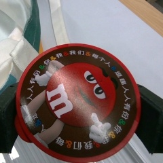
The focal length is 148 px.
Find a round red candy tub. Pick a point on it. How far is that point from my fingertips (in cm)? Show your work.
Where the fingertips would meet: pixel (73, 92), depth ≈ 11.2 cm
Round red candy tub: pixel (77, 102), depth ≈ 7.9 cm
Ahead = object depth - fingertip depth = 7.9 - 11.2 = -3.3 cm
Right of the fingertips ≈ 0.0 cm
Down from the fingertips ≈ 0.3 cm
Total distance = √(ahead² + right² + down²) = √((-3.3)² + 0.0² + 0.3²) = 3.3 cm
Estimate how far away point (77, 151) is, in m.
0.07
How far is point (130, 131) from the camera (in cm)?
7.4
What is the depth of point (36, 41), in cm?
20.0
